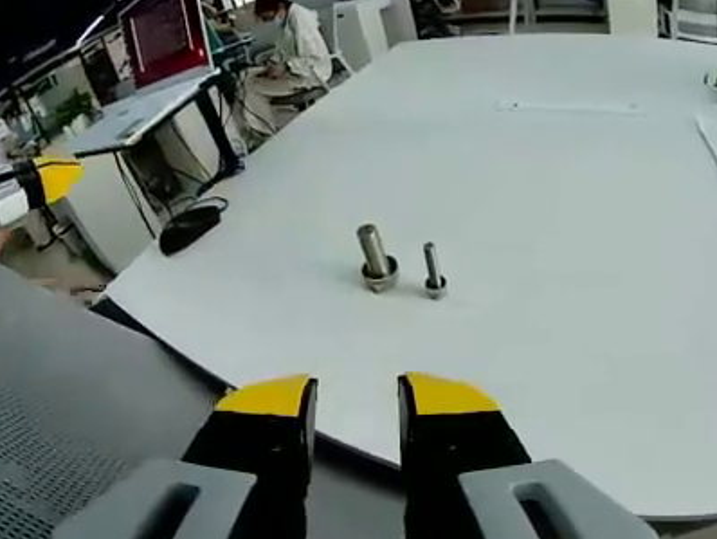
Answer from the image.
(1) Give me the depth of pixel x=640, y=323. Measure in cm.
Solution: Looks like 25.5 centimeters.
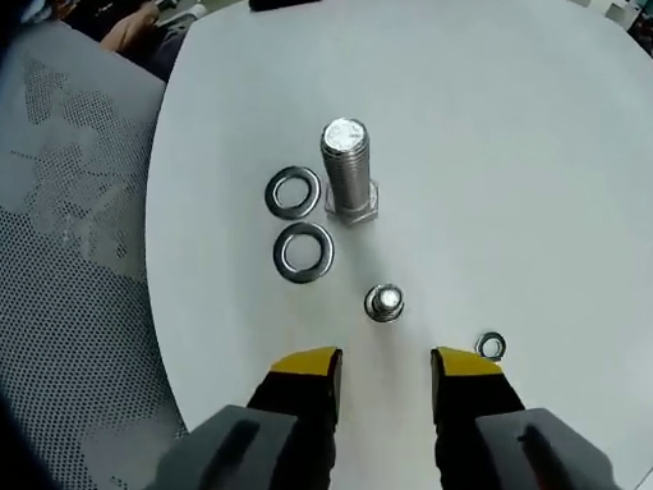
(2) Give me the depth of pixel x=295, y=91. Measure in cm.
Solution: Looks like 19.2 centimeters.
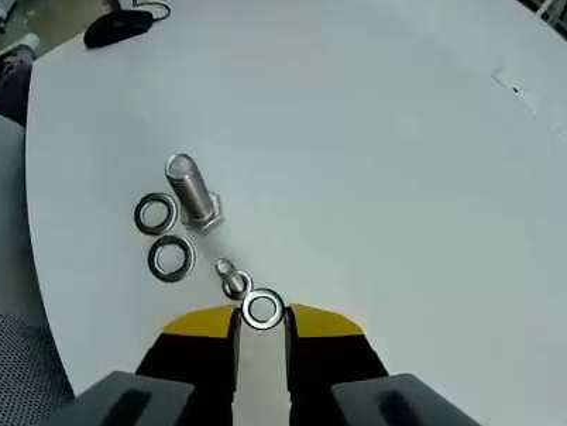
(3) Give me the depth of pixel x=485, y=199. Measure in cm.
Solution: Looks like 22.8 centimeters.
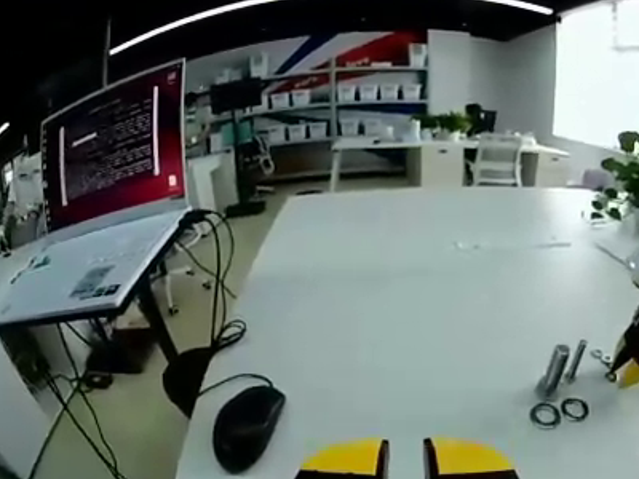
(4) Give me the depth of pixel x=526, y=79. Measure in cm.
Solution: Looks like 390.6 centimeters.
